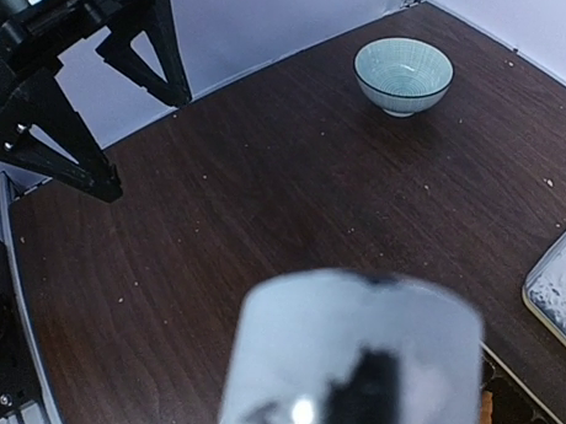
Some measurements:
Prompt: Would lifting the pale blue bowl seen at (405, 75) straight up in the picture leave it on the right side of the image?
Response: yes

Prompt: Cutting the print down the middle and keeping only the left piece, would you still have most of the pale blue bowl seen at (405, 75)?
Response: no

